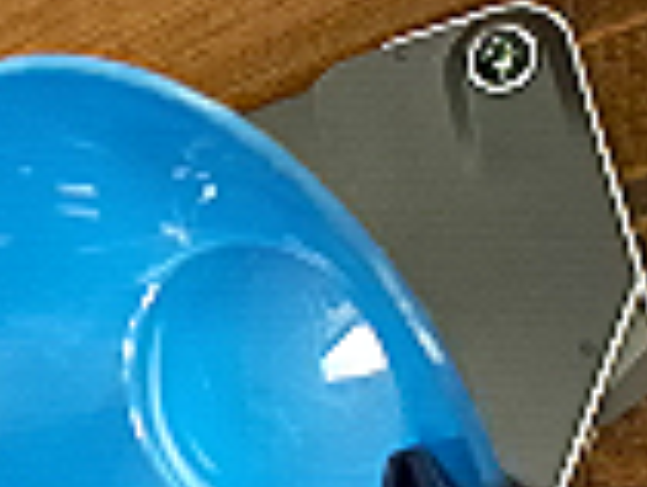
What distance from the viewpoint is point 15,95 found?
14.3cm

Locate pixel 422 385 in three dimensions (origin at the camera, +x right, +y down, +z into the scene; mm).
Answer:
(23, 32, 127)

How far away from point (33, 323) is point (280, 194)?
9.9 cm

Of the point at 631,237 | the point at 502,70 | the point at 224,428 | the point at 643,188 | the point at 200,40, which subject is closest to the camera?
the point at 224,428

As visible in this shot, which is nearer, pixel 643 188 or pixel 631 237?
pixel 631 237

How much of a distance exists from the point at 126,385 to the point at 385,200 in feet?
1.014

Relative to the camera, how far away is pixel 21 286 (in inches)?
7.13

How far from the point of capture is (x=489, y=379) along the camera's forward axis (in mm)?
410

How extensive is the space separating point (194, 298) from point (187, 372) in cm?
2.6

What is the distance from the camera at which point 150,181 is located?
16.5 cm

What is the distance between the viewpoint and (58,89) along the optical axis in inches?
5.47

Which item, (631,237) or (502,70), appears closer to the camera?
(631,237)

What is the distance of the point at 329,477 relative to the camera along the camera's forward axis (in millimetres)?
172

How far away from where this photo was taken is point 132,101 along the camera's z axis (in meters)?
0.136

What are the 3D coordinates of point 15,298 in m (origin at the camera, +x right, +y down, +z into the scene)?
(-0.097, 0.017, 0.181)

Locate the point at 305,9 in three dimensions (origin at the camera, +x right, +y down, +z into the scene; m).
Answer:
(-0.027, -0.348, 0.818)

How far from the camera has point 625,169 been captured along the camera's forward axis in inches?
24.45

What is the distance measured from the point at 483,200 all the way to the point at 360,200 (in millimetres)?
106

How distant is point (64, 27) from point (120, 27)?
0.463ft

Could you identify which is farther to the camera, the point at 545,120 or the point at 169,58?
the point at 169,58

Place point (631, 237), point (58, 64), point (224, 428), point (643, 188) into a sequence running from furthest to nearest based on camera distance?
point (643, 188) > point (631, 237) > point (224, 428) > point (58, 64)

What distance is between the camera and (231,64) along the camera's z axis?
2.861 feet

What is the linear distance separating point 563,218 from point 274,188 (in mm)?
320
